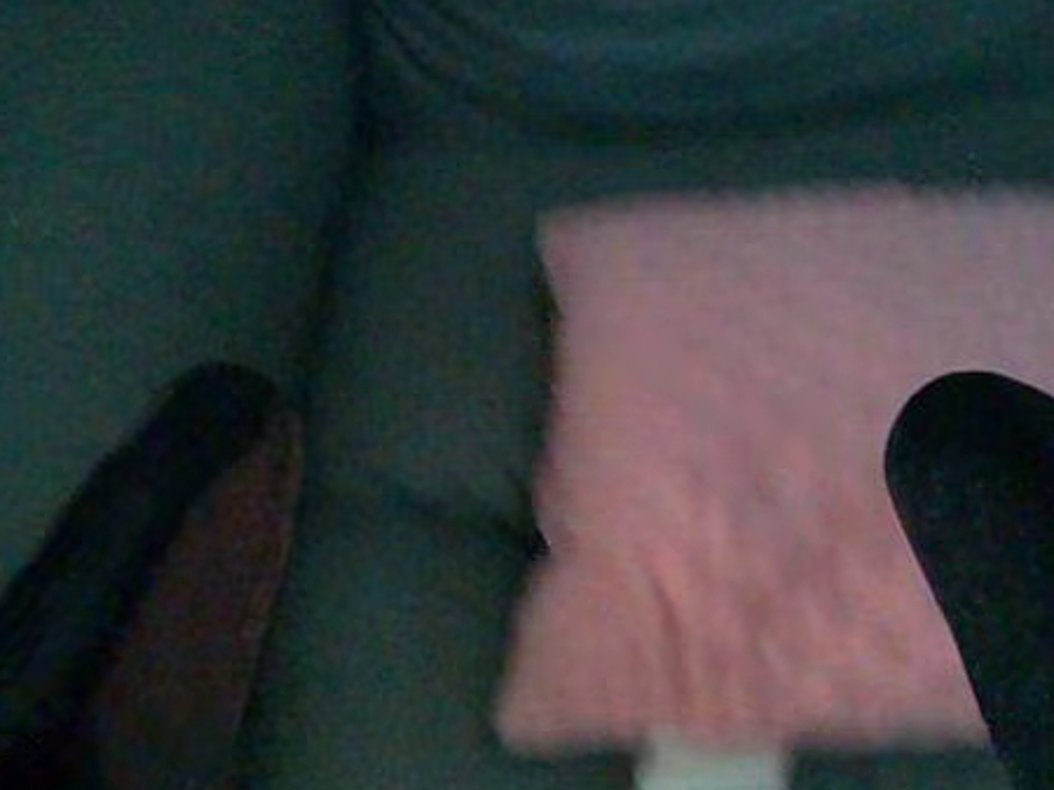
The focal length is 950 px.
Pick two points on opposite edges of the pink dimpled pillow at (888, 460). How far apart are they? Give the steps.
True span: about 20.7 cm
Edge pixels: (888, 188), (888, 744)
Span in pixels = 744 - 188 = 556 px
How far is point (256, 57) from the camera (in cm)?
44.7
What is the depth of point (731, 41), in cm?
52.2
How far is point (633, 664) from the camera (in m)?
0.313
